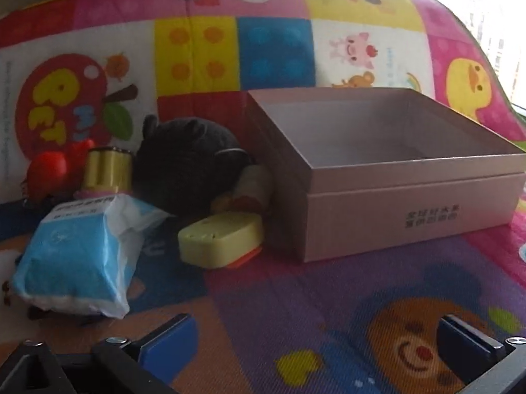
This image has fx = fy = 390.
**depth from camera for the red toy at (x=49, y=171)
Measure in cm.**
It's 27.0 cm away.

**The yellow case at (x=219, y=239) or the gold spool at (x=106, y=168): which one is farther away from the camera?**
I'd go with the gold spool.

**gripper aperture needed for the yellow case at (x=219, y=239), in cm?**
About 5.6 cm, judging by the image.

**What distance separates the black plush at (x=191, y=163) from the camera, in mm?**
Approximately 259 mm.

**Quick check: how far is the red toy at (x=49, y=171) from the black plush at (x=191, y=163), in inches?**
Straight line: 5.5 in.

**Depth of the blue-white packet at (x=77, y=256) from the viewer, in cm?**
Somewhere near 17.8 cm.

